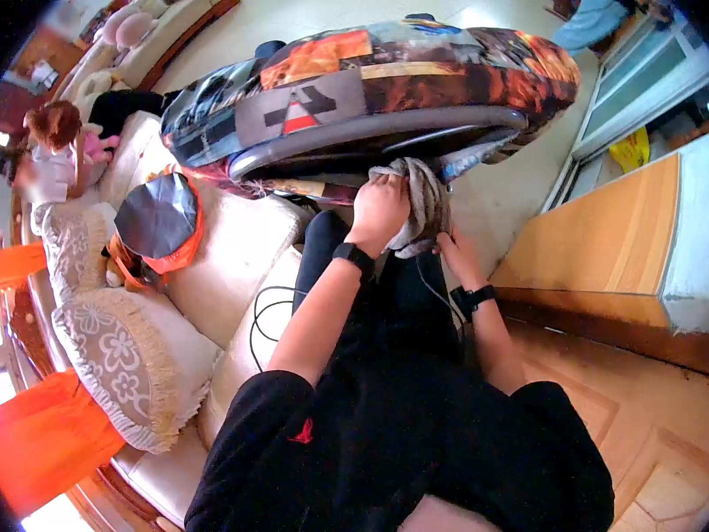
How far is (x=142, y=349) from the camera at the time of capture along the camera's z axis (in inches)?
22.83

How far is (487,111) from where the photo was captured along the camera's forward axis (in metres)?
0.261

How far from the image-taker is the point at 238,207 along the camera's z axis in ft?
2.626

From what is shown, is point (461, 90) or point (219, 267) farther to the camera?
point (219, 267)

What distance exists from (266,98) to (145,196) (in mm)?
757

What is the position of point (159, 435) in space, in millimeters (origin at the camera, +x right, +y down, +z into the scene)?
(-515, 423, 466)

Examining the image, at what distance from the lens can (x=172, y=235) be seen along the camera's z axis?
741 millimetres

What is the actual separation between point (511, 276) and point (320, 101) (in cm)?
80.8

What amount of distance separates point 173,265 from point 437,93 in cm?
88.0

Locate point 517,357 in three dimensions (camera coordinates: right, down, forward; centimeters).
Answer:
(26.2, 14.2, 36.3)

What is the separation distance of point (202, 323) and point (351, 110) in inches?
33.98

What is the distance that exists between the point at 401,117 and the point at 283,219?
22.09 inches

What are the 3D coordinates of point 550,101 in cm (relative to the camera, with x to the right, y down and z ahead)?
(25.9, -22.9, 24.5)

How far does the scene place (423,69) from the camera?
0.231 m

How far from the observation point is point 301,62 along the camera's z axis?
24.1 centimetres

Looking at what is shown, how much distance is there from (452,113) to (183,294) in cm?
99.6

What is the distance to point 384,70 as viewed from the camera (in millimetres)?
236

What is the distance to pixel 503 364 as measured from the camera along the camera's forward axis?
360 millimetres

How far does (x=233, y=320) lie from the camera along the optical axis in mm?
820
